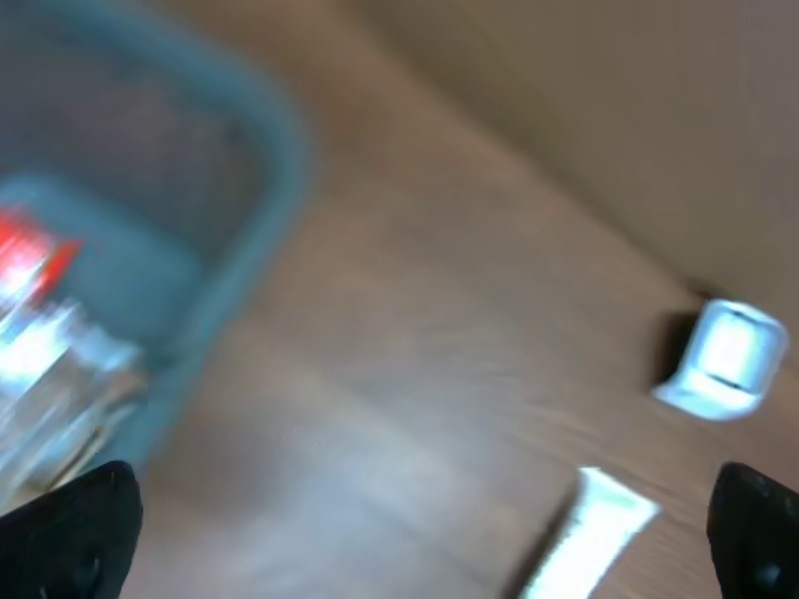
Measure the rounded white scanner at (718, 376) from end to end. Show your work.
Real size ≈ 13.9 cm
Opposite edges: (696, 414), (758, 312)
Size in pixels = √((758 - 696)² + (414 - 312)²) = 119 px
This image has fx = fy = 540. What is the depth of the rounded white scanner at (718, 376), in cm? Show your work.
Depth = focal length × real size / size in pixels = 540 × 13.9 / 119 = 63.1 cm
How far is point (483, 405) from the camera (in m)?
0.58
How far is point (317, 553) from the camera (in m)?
0.49
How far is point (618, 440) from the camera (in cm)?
62.1
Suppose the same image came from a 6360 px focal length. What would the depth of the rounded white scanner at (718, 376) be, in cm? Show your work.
Depth = focal length × real size / size in pixels = 6360 × 13.9 / 119 = 742.9 cm
